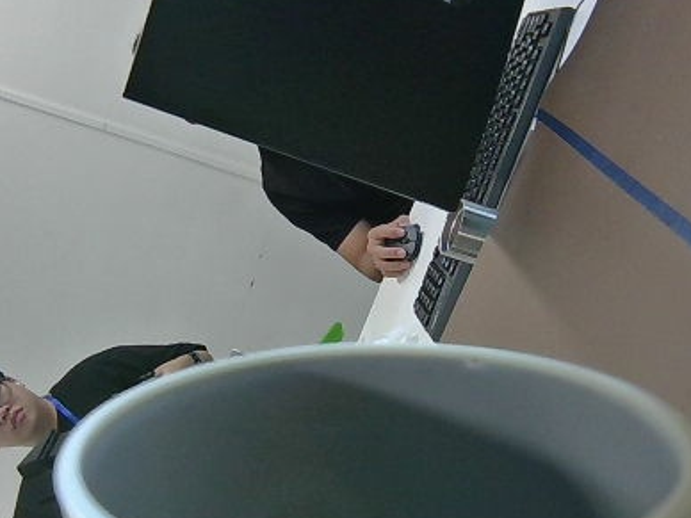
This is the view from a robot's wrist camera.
[INFO] depth at the spot at pixel (47, 11): 2.47 m.
[INFO] the spot at pixel (57, 50) camera range: 2.51 m.
[INFO] depth of the spot at pixel (593, 346): 0.52 m.
[INFO] nearer item, the spot at pixel (376, 234) vs the spot at pixel (218, 113): The spot at pixel (218, 113).
